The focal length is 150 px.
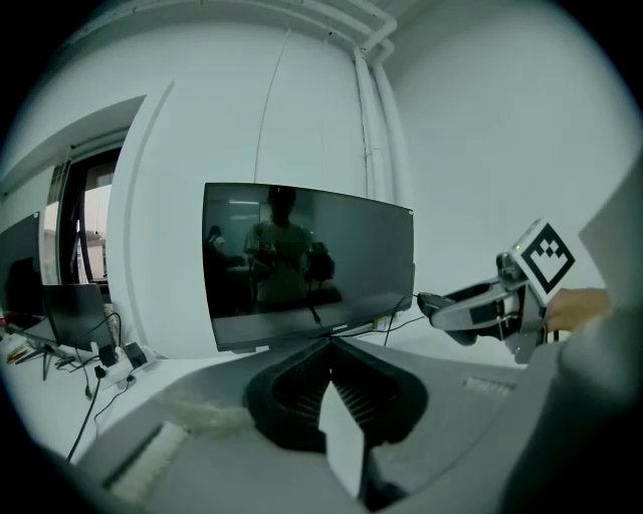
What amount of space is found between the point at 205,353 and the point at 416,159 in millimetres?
1431

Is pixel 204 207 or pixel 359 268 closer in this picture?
pixel 204 207

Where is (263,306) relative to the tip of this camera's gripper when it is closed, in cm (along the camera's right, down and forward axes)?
(-13.9, 4.8, 19.7)

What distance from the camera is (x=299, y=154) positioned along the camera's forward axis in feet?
1.743

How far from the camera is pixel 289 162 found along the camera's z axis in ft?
1.698

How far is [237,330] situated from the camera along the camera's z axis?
0.285 m

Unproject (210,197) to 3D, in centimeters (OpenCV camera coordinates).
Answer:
(-22.6, -12.4, 24.7)

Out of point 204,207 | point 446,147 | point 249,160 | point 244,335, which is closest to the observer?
point 204,207

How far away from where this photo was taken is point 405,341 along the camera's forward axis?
45.4 cm

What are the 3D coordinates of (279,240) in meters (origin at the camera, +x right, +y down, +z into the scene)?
(-0.095, -0.041, 0.311)

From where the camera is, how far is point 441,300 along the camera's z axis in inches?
6.74

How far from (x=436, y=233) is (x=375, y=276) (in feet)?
1.981

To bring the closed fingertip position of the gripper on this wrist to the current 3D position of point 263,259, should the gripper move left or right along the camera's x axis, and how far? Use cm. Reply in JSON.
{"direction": "left", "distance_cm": 13.4}

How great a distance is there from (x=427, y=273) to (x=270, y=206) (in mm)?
896

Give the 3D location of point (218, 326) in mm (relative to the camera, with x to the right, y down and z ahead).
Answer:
(-224, 142, 267)

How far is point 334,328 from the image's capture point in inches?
15.04

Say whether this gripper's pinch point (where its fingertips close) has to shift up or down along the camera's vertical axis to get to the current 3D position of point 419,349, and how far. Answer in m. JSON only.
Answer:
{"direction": "down", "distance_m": 0.238}

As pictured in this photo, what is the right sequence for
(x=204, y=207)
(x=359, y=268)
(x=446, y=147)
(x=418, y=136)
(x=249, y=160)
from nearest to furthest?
(x=204, y=207) < (x=359, y=268) < (x=249, y=160) < (x=446, y=147) < (x=418, y=136)

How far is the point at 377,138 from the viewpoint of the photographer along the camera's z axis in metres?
0.585

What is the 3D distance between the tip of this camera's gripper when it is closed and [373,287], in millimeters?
343

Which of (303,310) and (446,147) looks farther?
(446,147)

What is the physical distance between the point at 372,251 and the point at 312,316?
0.236 metres

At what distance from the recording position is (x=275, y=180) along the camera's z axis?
50.1 centimetres

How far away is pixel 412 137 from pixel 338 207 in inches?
37.53

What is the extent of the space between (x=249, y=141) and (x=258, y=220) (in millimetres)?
412

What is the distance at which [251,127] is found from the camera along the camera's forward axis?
0.435 metres

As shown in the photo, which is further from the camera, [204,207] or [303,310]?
[303,310]
